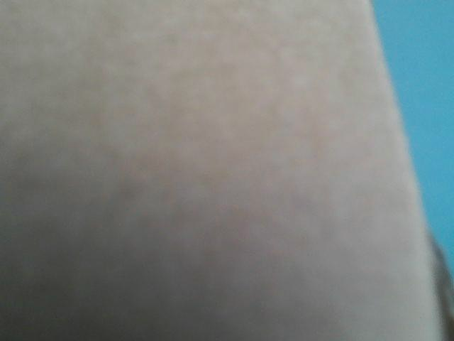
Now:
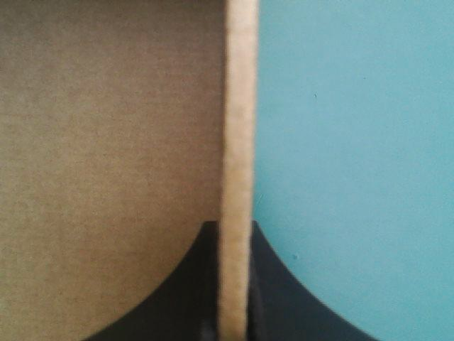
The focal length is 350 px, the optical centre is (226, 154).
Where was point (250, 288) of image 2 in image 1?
on the gripper
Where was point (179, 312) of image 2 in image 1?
on the gripper
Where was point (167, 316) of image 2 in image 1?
on the gripper
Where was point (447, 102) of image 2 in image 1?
out of view
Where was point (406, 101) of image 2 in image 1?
out of view
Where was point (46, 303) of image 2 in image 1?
out of view
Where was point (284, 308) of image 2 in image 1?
on the gripper
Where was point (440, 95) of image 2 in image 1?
out of view
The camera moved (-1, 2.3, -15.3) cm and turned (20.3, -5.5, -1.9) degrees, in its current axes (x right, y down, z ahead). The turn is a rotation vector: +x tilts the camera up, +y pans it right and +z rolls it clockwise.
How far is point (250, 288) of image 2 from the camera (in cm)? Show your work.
Match in image 1: it moves with the camera, so can't triangulate
Estimated depth ~ 7.8 cm
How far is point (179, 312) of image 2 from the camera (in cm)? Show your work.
Match in image 1: it moves with the camera, so can't triangulate
Estimated depth ~ 6.8 cm
